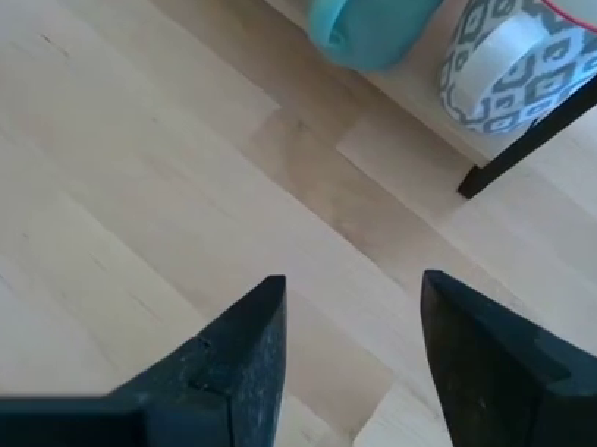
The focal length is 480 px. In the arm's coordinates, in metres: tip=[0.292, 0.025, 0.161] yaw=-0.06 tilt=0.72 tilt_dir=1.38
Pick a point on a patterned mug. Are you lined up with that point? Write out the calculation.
Patterned mug: at (563, 3)
Going straight down, the gripper lands at: (292, 353)
Error right in the image ≈ 0.104 m
Error up in the image ≈ 0.135 m
Image right, in the arm's axes = (cos(yaw), sin(yaw)) = (cos(-0.06), sin(-0.06)) = (0.998, -0.060)
Image up, in the arm's axes = (-sin(yaw), cos(yaw)) = (0.060, 0.998)
Move = error right × image right + error up × image up = 0.104 × (0.998, -0.060) + 0.135 × (0.060, 0.998) = (0.112, 0.128) m
Goal = tip + move = (0.292, 0.025) + (0.112, 0.128) = (0.404, 0.153) m
Length of the move = √(0.112² + 0.128²) = 0.170 m
Lined up (within 0.02 m)? 0.170 ≥ 0.02, so no
